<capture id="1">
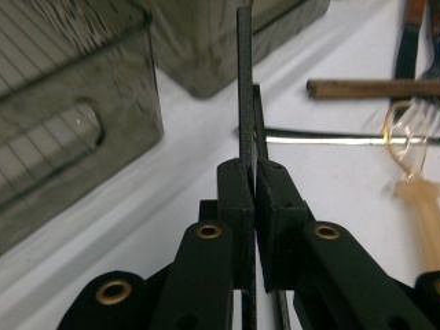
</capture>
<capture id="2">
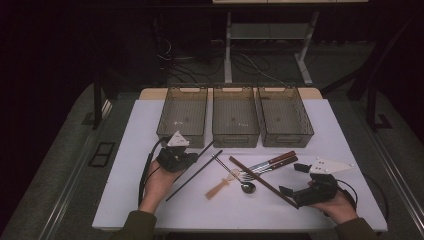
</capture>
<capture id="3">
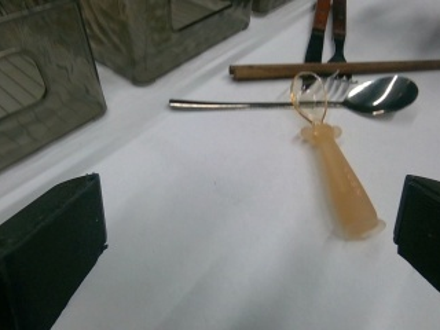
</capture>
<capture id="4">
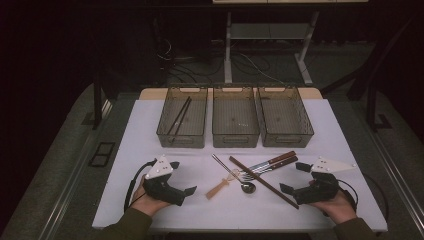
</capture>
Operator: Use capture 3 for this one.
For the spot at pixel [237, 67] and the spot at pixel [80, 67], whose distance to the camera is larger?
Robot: the spot at pixel [237, 67]
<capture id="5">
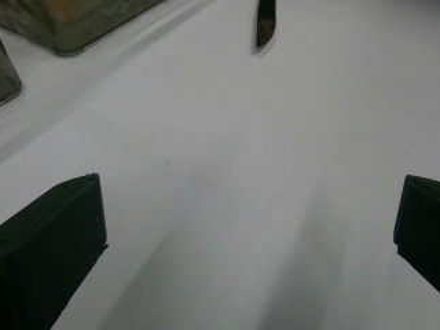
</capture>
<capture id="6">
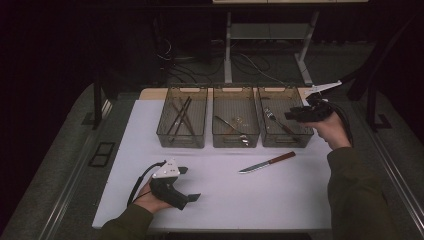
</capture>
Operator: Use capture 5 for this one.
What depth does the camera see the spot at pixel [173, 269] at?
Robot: about 11.5 centimetres
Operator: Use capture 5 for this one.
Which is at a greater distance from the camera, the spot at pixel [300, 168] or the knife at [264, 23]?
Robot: the knife at [264, 23]
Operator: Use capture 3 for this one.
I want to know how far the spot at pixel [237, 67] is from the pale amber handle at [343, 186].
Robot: about 12.5 centimetres
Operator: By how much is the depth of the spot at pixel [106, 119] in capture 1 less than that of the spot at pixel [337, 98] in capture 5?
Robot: 6.4 centimetres
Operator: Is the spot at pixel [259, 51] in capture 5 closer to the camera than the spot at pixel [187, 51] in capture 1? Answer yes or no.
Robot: no
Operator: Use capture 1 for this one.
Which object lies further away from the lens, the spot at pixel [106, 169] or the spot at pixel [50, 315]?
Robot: the spot at pixel [106, 169]
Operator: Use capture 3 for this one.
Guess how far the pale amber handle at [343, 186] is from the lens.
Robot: about 16.0 centimetres
